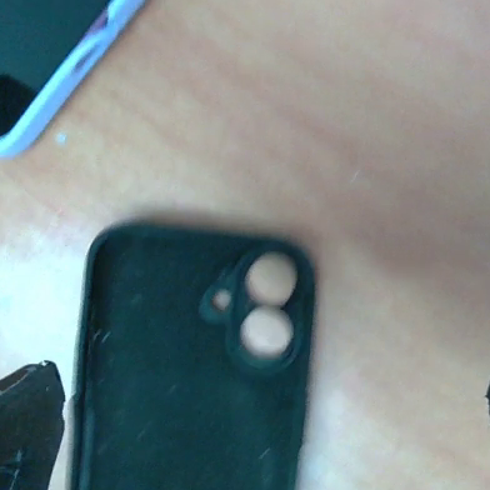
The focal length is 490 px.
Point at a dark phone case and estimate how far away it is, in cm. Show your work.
Position in the image: (190, 425)
Endpoints: (79, 369), (305, 388)
Size in pixels = sqrt((305 - 79)^2 + (388 - 369)^2) = 227 px
True size ≈ 7.8 cm
Depth = focal length * true size / size in pixels = 490 * 7.8 / 227 = 16.8 cm
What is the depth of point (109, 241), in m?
0.163
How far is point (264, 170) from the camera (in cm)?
16.4
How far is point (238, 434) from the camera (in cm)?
16.4
